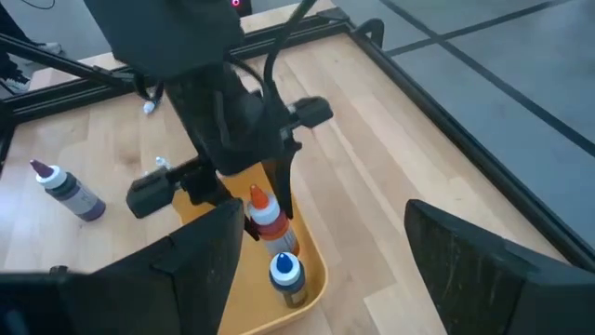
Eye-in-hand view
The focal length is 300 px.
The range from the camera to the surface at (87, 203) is 42 centimetres.
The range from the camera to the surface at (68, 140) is 55 centimetres.
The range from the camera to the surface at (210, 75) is 21 centimetres.
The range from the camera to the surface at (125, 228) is 43 centimetres.
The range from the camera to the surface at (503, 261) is 7 centimetres.
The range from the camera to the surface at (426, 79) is 203 centimetres.
